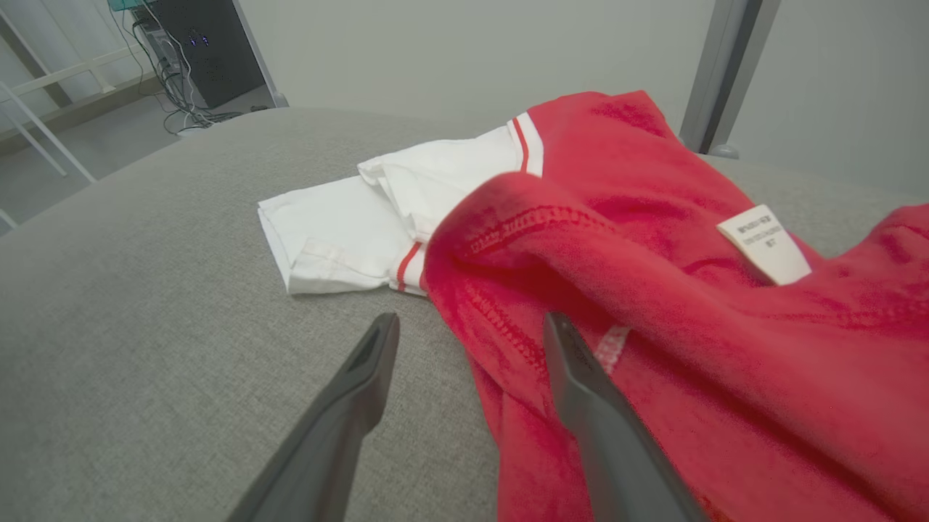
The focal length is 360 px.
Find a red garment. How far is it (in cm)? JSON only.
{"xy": [630, 198], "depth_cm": 15.6}
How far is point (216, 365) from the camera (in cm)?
15.6
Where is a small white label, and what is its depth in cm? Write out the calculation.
Position in the image: (752, 229)
Edge pixels: (740, 214), (790, 282)
Size in the image = √((790 - 740)² + (282 - 214)²) = 84 px
True size ≈ 3.0 cm
Distance from the camera = focal length · true size / size in the image = 360 · 3.0 / 84 = 12.9 cm
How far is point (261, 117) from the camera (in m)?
0.437
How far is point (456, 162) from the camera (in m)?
0.229
